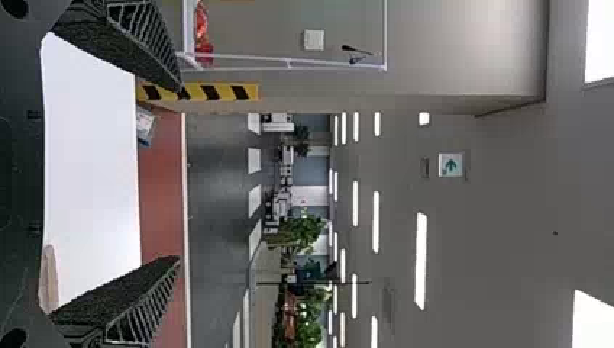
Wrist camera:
point 393,25 compared to point 387,181, nearer: Point 393,25.
point 288,168 z-depth: 1267 cm.
point 358,126 depth value: 854 cm.
real distance point 565,206 to point 358,126: 680 cm.
point 235,50 depth value: 200 cm.
Euclidean point 393,25–point 485,90: 74 cm.
